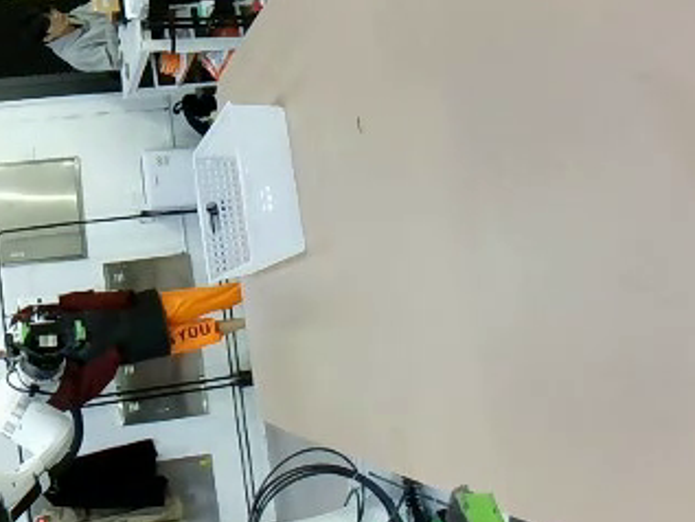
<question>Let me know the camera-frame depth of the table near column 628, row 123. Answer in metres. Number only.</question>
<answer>0.44</answer>
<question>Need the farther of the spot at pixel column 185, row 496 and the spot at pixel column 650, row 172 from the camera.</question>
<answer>spot at pixel column 185, row 496</answer>
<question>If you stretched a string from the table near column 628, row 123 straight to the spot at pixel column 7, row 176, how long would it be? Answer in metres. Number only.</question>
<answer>4.19</answer>
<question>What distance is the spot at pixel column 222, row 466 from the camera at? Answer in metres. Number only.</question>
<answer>4.36</answer>
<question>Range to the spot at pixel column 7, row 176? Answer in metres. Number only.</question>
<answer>4.09</answer>
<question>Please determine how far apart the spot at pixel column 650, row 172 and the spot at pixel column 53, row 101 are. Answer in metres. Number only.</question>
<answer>4.25</answer>
